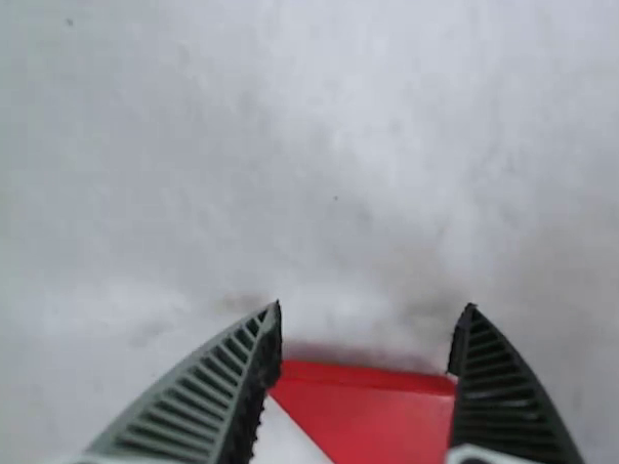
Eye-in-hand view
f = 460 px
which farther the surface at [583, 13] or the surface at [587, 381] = the surface at [587, 381]
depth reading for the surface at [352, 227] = 11.7 cm
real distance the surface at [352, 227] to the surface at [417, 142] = 2.6 cm
